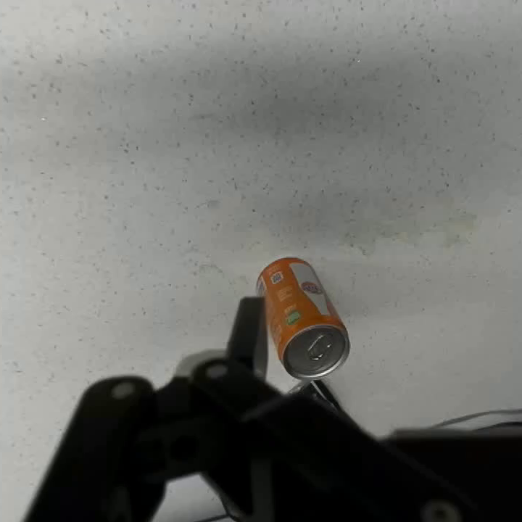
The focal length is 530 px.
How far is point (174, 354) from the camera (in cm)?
49.3
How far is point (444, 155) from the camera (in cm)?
46.9
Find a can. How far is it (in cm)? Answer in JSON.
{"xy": [301, 317], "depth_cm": 39.8}
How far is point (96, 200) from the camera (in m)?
0.405
